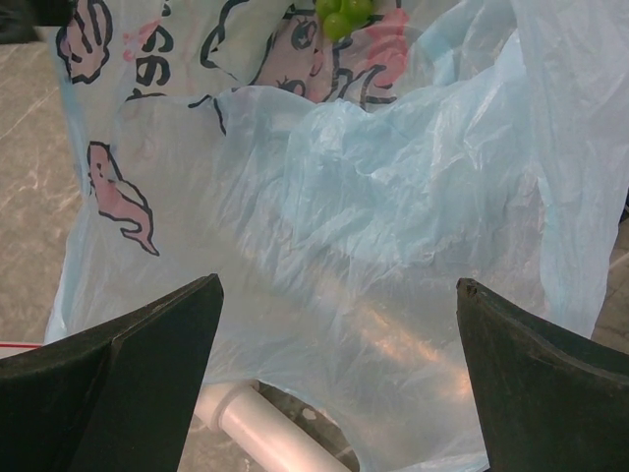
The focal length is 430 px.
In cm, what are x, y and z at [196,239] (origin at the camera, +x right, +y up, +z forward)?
(-6.0, -0.2, 22.5)

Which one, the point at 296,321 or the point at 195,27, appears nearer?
the point at 296,321

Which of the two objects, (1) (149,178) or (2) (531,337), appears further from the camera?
(1) (149,178)

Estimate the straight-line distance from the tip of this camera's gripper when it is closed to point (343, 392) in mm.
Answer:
76

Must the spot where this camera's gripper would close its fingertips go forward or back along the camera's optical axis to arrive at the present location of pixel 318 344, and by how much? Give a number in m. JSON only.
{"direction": "forward", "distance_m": 0.054}

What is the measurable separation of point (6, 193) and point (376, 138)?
0.393 meters

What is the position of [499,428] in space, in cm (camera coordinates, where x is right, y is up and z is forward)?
(4.6, -4.8, 10.3)

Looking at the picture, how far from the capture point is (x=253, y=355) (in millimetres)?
216

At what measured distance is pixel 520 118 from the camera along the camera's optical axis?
0.136 meters

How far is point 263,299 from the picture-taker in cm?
21.5

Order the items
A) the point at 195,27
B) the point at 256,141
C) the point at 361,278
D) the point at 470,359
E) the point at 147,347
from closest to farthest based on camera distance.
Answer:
1. the point at 147,347
2. the point at 470,359
3. the point at 361,278
4. the point at 256,141
5. the point at 195,27

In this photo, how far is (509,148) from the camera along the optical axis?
139 millimetres

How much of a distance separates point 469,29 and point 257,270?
16.7cm

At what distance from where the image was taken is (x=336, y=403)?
0.204 meters

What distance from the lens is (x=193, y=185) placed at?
0.737 ft

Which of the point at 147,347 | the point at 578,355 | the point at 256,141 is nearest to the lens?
the point at 578,355

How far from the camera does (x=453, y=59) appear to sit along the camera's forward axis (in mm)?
226

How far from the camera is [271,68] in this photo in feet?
1.018

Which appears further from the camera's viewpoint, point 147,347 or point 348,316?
point 348,316

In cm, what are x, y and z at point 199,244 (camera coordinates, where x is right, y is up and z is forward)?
(-5.9, -0.4, 22.5)

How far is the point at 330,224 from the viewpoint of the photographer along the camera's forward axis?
19.5 centimetres

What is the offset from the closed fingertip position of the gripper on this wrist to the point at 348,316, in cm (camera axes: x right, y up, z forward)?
(0.8, -1.9, 4.7)

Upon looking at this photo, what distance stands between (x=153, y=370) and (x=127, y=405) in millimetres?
12

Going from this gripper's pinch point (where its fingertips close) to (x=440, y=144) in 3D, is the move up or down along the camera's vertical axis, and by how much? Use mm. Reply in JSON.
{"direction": "up", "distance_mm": 52}

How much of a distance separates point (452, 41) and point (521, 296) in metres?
0.151

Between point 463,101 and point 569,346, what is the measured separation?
98mm
